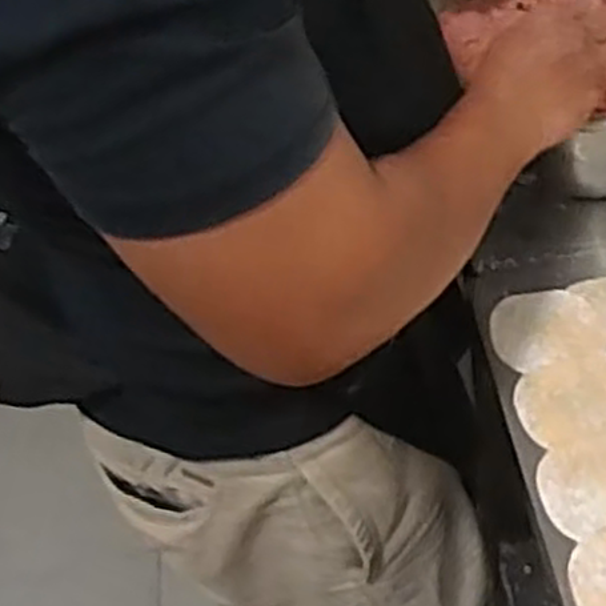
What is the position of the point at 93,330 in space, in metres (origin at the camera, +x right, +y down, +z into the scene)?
(-0.139, 0.017, 0.689)

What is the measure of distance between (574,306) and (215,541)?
1.071 feet

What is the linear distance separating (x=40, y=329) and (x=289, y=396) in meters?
0.177

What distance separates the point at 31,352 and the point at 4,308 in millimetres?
36

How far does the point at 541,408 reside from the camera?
685mm

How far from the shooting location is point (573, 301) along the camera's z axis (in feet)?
2.424

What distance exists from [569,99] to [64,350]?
387 millimetres

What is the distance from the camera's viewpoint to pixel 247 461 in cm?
72.6

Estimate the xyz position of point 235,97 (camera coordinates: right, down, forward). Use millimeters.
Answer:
(-28, -85, 404)

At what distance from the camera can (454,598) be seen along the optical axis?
0.941m

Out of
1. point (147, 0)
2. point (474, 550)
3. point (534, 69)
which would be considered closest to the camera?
point (147, 0)

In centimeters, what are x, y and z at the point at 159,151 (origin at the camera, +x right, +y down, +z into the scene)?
(-5.8, -6.3, 41.0)

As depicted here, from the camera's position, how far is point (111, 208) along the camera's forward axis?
0.432 metres

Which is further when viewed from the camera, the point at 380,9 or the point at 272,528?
the point at 272,528

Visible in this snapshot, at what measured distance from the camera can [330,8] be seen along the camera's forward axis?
1.663 feet

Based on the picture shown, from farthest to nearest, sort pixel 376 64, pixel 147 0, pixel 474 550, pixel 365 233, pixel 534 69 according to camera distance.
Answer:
pixel 474 550, pixel 534 69, pixel 376 64, pixel 365 233, pixel 147 0

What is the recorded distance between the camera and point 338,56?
50.4 cm

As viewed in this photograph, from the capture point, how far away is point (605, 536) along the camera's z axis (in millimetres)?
619

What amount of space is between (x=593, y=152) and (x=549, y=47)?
178mm

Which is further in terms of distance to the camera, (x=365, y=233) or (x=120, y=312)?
(x=120, y=312)

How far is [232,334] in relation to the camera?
1.490ft

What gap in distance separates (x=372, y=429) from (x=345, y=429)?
2.9cm

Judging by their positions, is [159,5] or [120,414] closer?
[159,5]
